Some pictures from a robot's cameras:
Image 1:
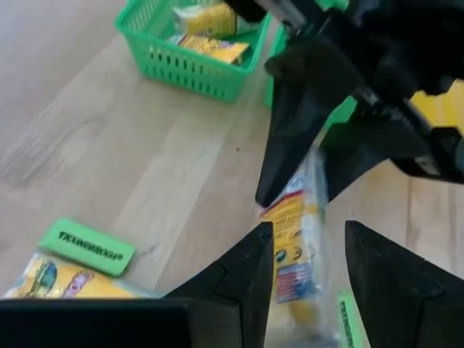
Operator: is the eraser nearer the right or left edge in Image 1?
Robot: left
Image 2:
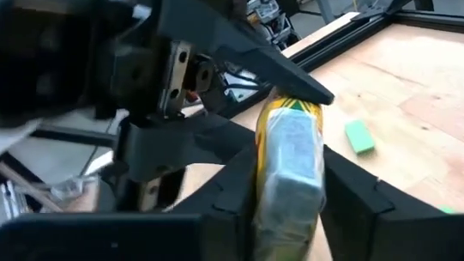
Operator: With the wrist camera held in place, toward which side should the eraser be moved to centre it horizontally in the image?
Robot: left
